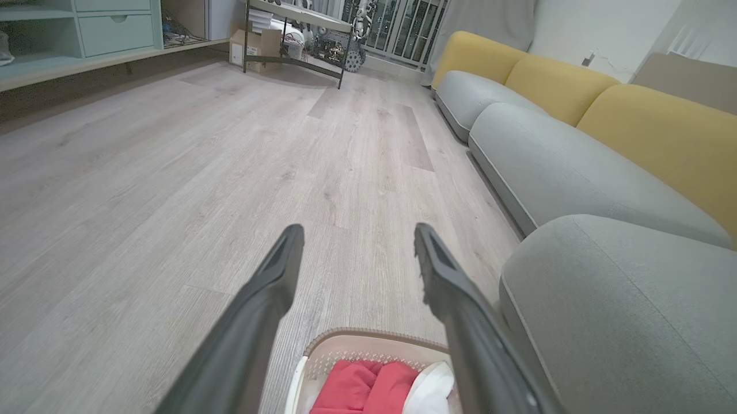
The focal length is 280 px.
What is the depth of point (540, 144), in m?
1.167
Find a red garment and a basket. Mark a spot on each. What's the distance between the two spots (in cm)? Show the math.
Red garment: pixel (359, 391), depth: about 44.1 cm
Basket: pixel (382, 347), depth: about 47.6 cm
Offset across the image: about 6.7 cm
Depth offset = 47.6 - 44.1 = 3.5 cm
Distance = sqrt(offset across the image^2 + depth offset^2) = sqrt(6.7^2 + 3.5^2) = 7.6 cm
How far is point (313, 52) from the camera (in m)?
3.291
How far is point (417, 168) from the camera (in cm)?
144.3
